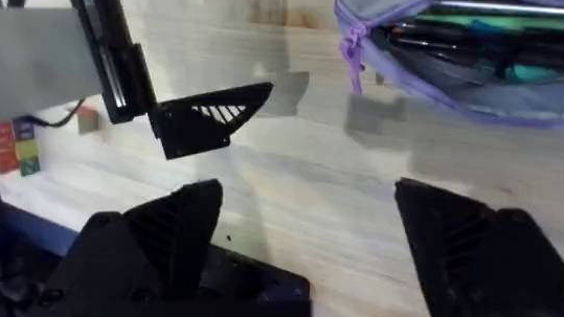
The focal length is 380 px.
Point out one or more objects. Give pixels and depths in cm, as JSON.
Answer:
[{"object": "pens", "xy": [489, 36], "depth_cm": 26.4}]

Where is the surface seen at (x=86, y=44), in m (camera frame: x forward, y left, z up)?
(0.251, 0.124, 0.073)

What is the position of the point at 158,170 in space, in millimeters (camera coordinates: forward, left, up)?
(533, 167, -16)

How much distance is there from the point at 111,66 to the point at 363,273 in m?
0.326

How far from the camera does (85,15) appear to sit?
0.817 feet

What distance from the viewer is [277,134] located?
42.6 cm

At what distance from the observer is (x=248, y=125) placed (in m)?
0.440

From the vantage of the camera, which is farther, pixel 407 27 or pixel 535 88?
pixel 407 27

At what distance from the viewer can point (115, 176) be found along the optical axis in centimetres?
58.0

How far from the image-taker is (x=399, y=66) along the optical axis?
10.01 inches

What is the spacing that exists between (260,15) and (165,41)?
13.3cm

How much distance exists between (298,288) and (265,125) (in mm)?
204

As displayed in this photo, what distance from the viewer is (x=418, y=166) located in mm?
361

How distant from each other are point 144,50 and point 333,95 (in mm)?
250

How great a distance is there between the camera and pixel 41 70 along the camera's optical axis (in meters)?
0.221

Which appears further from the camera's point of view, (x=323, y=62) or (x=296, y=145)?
(x=296, y=145)

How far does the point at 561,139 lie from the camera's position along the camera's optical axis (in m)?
0.299

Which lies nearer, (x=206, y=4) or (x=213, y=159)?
(x=206, y=4)
